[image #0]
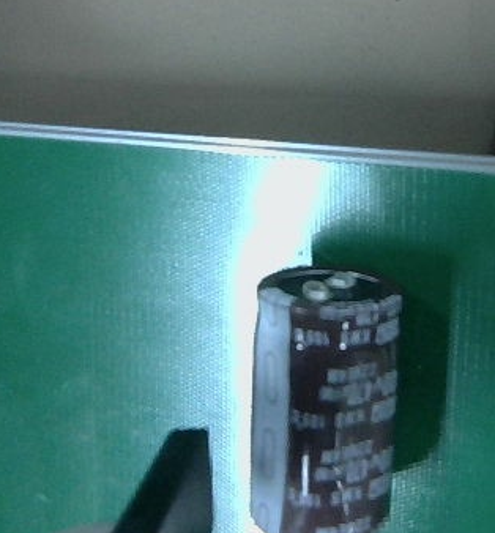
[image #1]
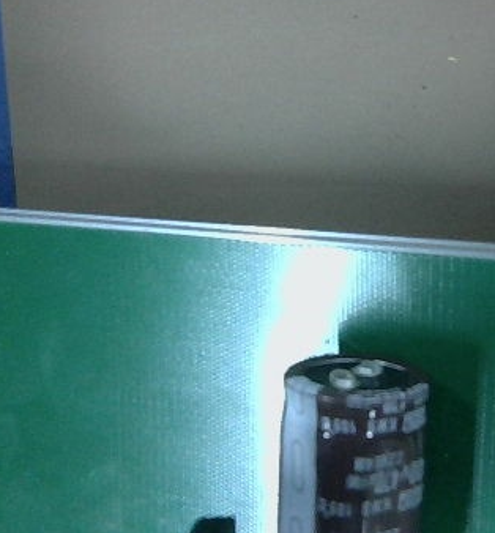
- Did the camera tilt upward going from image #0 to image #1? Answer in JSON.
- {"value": "yes"}
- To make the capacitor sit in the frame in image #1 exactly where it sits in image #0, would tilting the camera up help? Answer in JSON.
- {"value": "no"}
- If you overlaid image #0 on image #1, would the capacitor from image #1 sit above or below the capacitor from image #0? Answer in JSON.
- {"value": "below"}
